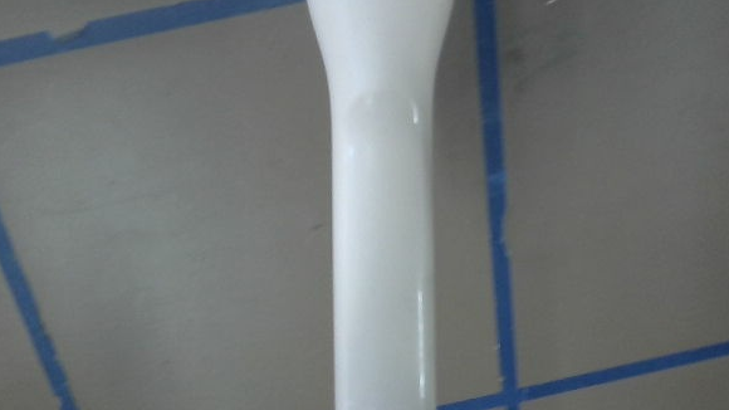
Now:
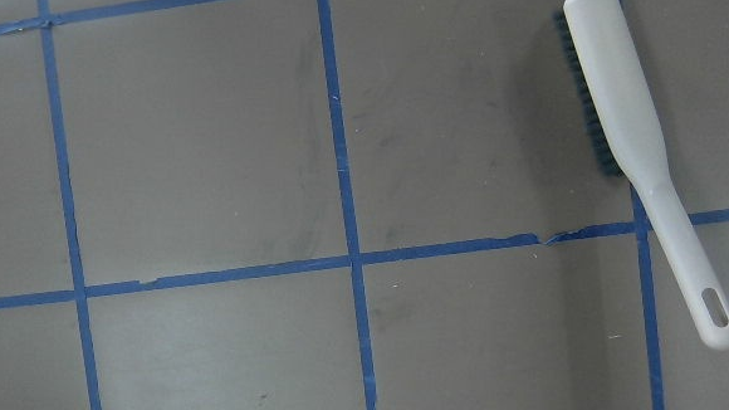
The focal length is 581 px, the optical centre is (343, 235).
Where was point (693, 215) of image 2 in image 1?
out of view
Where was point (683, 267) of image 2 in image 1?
out of view
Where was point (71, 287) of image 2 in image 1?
out of view
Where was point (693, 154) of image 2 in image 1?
out of view
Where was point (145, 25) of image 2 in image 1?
out of view
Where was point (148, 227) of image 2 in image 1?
out of view
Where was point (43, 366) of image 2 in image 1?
out of view
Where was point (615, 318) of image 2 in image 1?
out of view
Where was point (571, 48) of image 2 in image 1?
out of view
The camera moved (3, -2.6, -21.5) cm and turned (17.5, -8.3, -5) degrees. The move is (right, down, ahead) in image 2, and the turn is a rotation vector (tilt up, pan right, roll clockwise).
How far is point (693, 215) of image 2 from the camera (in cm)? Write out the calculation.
Match in image 1: out of view, so can't triangulate
Estimated depth ≈ 47.8 cm
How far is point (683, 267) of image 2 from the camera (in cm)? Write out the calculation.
Match in image 1: out of view, so can't triangulate
Estimated depth ≈ 40.7 cm
